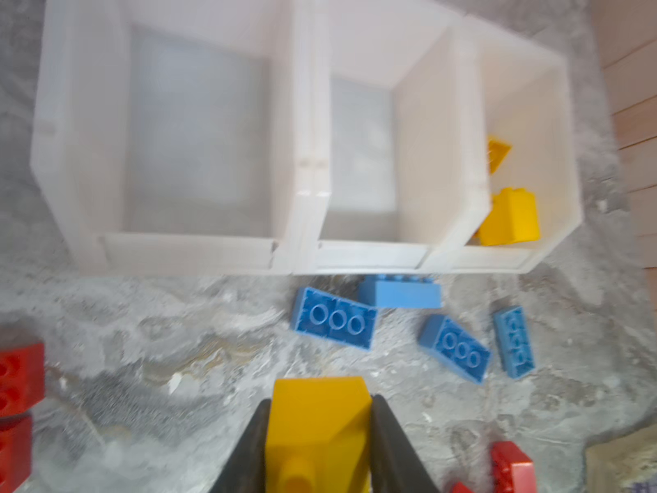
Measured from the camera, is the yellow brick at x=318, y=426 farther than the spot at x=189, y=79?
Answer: No.
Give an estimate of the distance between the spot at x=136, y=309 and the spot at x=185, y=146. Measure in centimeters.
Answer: 11.4
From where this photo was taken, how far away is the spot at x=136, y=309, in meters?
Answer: 0.182
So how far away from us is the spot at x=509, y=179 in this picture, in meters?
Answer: 0.293
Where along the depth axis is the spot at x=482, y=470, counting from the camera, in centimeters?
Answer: 27.3
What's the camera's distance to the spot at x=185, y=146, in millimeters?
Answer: 203
